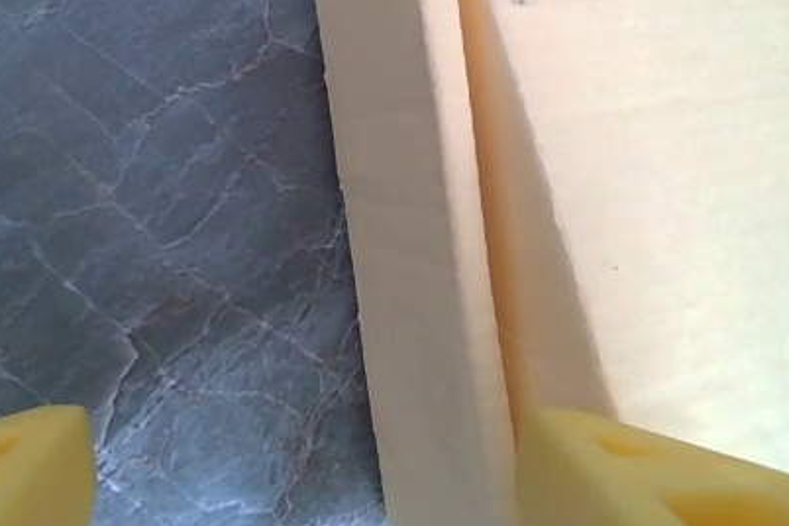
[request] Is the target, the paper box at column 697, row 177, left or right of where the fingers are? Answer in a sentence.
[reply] To bring the tool in line with the paper box at column 697, row 177, nudge it right.
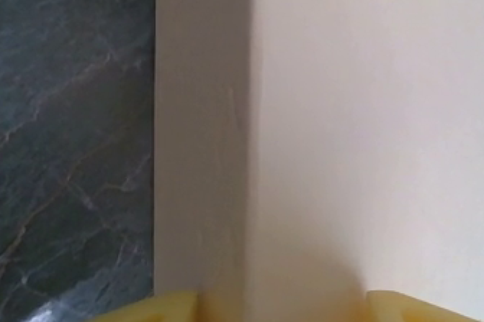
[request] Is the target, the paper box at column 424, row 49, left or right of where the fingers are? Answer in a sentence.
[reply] To bring the tool in line with the paper box at column 424, row 49, nudge it right.
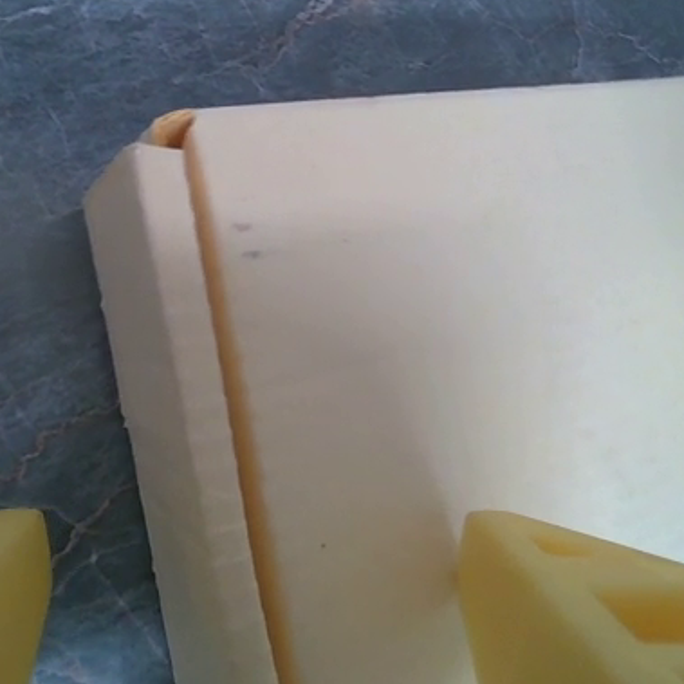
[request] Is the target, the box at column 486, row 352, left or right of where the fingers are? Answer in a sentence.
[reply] To bring the tool in line with the box at column 486, row 352, nudge it right.
